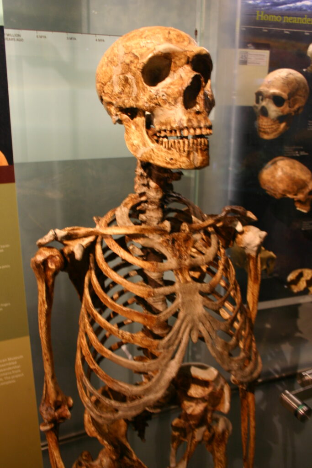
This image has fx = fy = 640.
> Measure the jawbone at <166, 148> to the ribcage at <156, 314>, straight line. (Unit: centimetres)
28.3
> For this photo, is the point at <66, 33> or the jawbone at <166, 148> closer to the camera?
jawbone at <166, 148>
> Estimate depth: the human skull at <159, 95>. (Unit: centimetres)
91.4
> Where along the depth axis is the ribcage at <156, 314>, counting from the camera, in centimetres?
104.7
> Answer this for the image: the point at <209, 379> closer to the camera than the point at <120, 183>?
yes
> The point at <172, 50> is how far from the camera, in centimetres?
90.0
